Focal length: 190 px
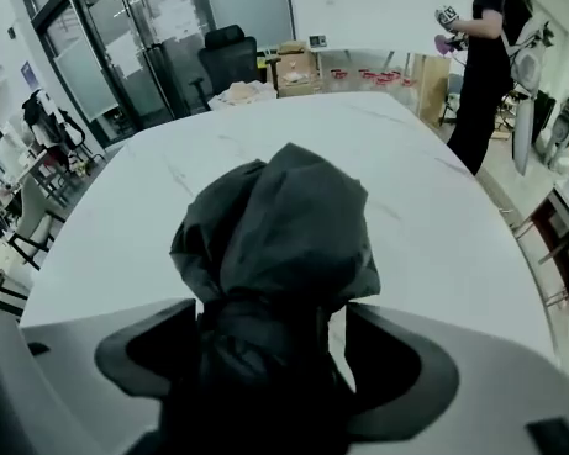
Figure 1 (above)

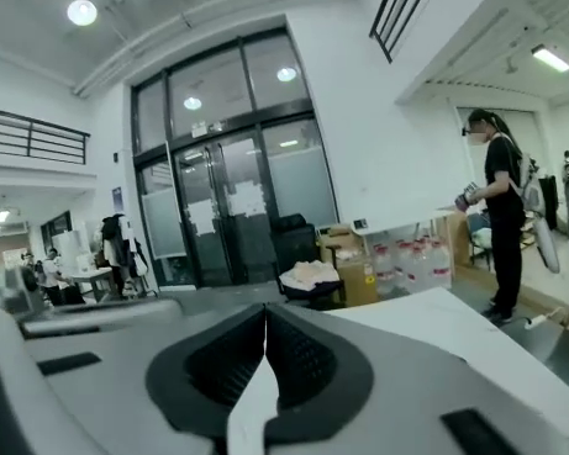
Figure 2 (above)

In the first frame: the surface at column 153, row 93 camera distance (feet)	6.1
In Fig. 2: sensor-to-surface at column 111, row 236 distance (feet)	7.9
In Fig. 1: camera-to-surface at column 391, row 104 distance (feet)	1.0
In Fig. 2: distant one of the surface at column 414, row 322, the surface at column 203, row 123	surface at column 203, row 123
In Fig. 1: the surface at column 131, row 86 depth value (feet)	5.6
